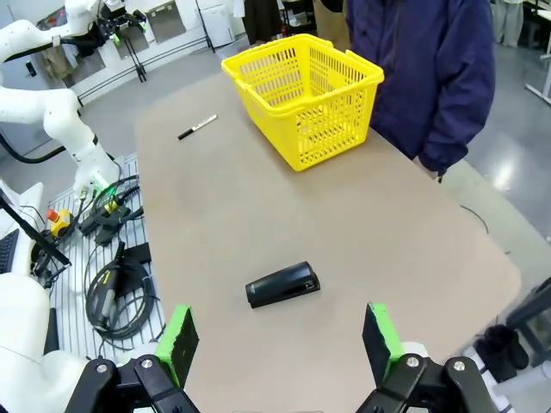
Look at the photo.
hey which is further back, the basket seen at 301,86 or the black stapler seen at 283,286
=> The basket, by depth.
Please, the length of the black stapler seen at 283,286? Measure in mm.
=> It's 113 millimeters long.
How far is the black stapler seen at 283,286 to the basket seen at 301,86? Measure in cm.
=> About 61.6 centimeters, straight-line.
